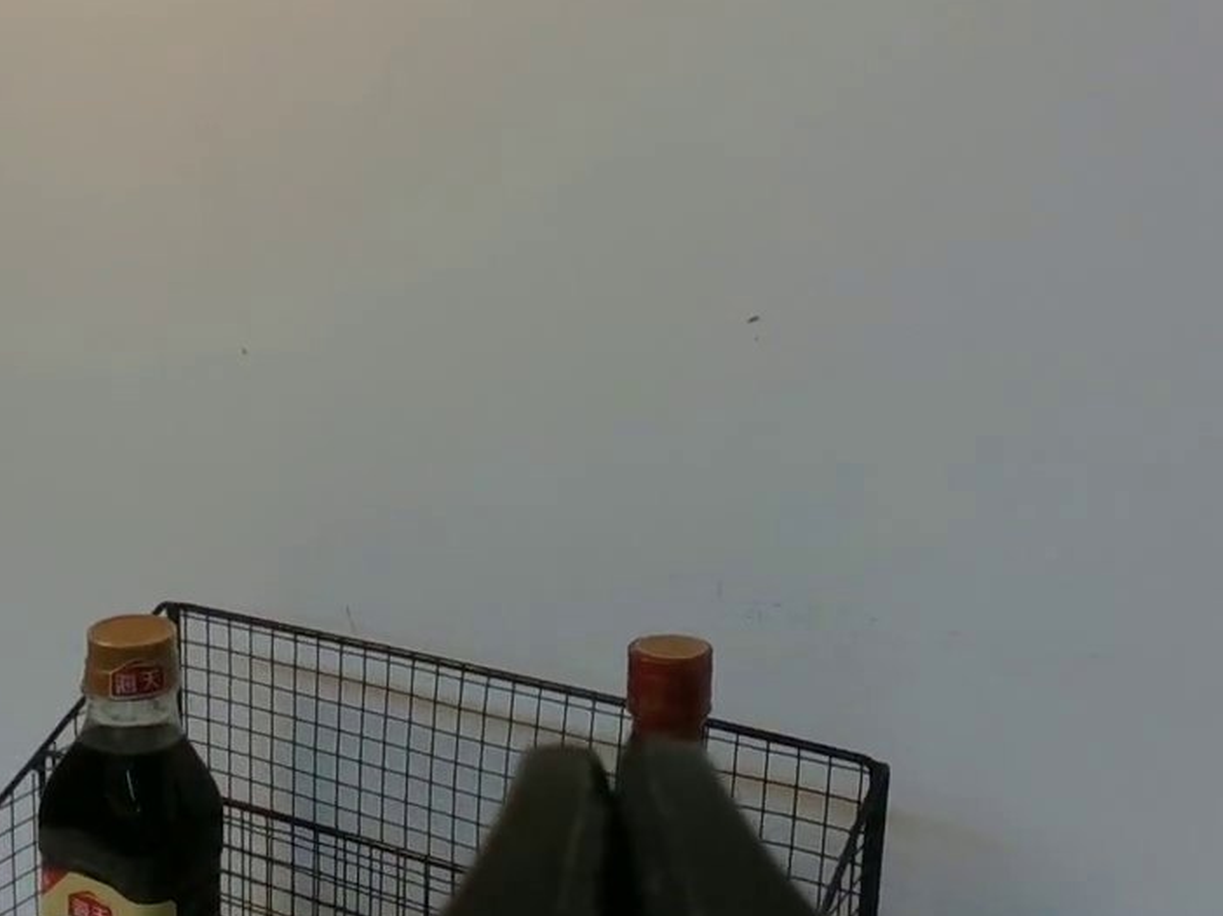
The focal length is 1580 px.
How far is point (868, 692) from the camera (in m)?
0.65
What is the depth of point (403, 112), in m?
0.69
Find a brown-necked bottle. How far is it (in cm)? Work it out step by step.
Location: (131, 798)
Edges: (37, 832), (222, 832)
Apparent size = 222 - 37 = 185 px
Physical size ~ 6.9 cm
Distance from the camera = focal length * physical size / apparent size = 1580 * 6.9 / 185 = 58.9 cm
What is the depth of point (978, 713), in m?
0.63
